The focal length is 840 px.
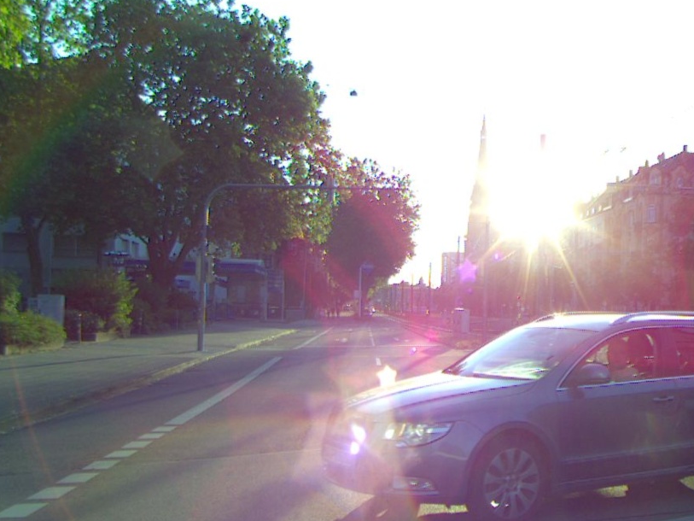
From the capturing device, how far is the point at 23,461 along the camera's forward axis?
8.83m

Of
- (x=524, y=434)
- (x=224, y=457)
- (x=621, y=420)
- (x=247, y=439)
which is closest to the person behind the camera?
(x=524, y=434)

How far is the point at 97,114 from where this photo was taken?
49.3m

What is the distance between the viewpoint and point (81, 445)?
9615 millimetres

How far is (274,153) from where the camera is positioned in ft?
186

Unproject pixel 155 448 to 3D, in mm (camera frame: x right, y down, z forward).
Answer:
(-2074, 2003, 9480)

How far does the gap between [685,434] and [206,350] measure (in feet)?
70.8

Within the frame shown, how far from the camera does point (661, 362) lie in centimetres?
711

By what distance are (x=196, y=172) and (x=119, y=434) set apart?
3831cm

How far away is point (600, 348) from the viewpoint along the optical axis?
794 centimetres

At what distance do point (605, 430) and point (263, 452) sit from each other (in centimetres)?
403

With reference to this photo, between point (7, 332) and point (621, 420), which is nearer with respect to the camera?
point (621, 420)

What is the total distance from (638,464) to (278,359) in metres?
17.7

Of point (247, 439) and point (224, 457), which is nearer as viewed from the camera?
point (224, 457)

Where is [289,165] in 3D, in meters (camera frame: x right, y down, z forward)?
(-3.48, -5.84, 55.44)

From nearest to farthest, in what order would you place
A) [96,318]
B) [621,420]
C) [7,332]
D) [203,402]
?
[621,420]
[203,402]
[7,332]
[96,318]

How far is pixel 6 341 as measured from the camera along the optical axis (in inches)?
951

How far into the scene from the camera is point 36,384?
596 inches

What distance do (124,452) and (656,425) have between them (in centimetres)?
560

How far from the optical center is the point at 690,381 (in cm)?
658

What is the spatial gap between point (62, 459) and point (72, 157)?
3906 centimetres

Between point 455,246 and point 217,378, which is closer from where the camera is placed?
point 217,378

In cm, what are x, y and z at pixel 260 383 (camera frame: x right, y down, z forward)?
(-169, 239, 1711)
